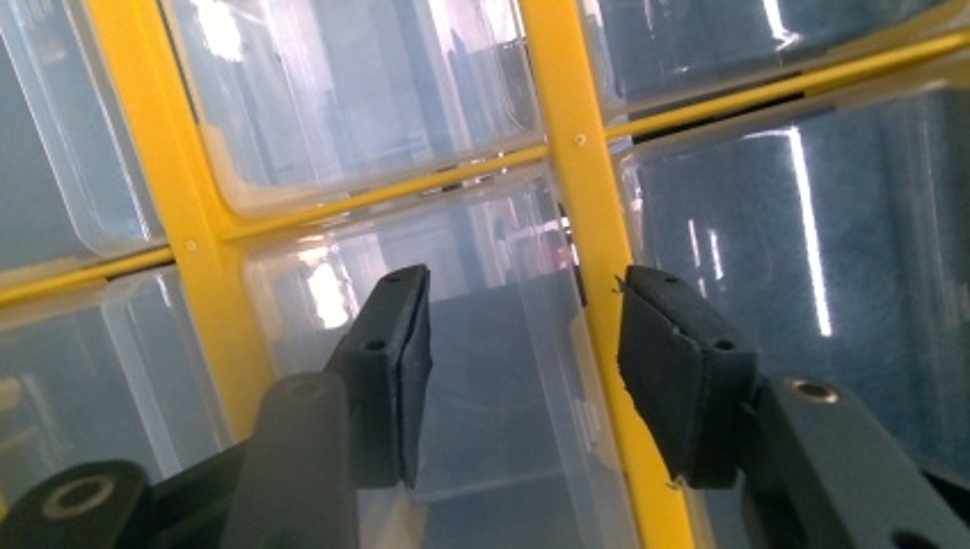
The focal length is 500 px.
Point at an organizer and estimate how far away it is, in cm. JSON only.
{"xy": [355, 94], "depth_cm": 11.7}
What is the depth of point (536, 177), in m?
0.114
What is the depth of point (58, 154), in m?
0.113
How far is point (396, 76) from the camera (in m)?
0.115
